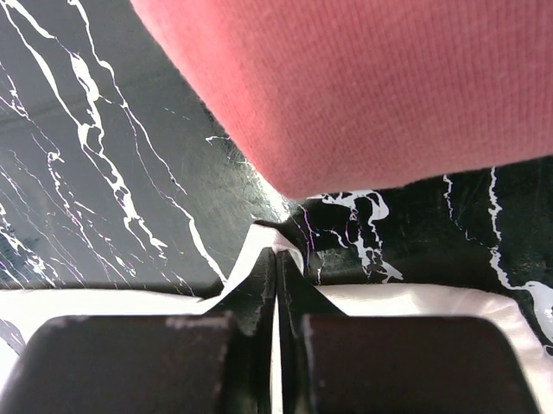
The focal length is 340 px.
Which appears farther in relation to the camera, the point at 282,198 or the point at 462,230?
the point at 282,198

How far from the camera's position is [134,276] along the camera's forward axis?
0.789ft

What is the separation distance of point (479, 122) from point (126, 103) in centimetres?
14.7

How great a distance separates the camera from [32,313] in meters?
0.390

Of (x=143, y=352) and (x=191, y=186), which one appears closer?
(x=143, y=352)

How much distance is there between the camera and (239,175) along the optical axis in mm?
142

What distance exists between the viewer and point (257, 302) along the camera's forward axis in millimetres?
86

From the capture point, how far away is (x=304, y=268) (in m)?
0.154

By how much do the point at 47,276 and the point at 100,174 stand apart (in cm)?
21.2

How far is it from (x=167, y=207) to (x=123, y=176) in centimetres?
3.0

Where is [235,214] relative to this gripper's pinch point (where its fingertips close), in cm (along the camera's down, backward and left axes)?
(-1.8, -0.7, 1.9)

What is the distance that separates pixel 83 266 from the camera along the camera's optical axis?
27.6 centimetres

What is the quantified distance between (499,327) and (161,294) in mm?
195

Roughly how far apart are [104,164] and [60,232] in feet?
0.375

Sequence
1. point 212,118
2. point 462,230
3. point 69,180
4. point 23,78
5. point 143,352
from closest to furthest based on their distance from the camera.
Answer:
point 143,352, point 462,230, point 212,118, point 23,78, point 69,180

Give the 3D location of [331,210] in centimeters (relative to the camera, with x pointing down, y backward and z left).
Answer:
(0.0, -13.0, -2.0)

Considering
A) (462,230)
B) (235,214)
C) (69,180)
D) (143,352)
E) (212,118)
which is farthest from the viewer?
(69,180)

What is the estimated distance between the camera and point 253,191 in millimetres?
143

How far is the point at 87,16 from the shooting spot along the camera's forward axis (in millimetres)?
134

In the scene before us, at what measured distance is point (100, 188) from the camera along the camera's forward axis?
19.9cm

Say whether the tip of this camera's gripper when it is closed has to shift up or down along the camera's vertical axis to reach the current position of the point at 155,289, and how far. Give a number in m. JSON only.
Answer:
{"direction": "down", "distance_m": 0.036}

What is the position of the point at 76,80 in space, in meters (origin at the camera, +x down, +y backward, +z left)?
(-0.061, -0.158, 0.096)

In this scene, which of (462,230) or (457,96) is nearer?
(457,96)

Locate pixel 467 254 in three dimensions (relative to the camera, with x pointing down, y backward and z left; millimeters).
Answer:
(15, -113, -63)

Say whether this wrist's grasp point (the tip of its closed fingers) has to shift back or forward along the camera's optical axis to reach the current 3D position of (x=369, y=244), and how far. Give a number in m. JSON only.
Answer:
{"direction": "back", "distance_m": 0.019}

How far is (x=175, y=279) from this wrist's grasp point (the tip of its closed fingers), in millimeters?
95
